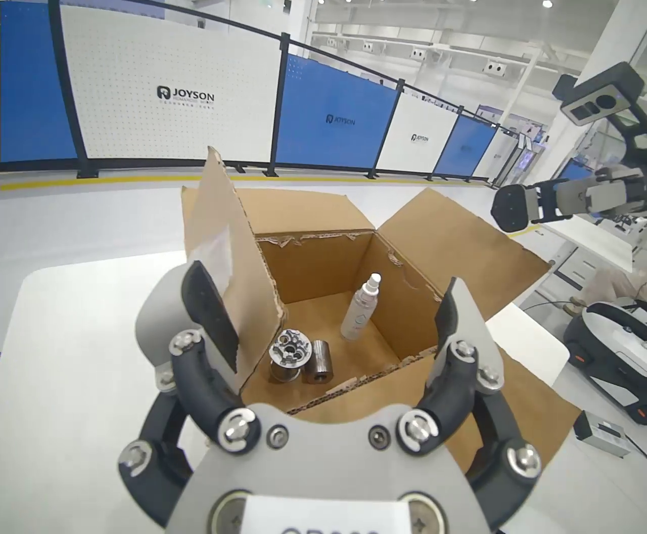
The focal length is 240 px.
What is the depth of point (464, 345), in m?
0.084
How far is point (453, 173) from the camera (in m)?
4.345
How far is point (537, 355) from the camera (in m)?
0.525
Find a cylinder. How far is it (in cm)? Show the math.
Location: (318, 362)
Endpoints: (317, 340), (317, 384)
Size in the image = 384 - 340 = 44 px
True size: about 6.1 cm
Distance = focal length * true size / size in the image = 240 * 6.1 / 44 = 33.3 cm
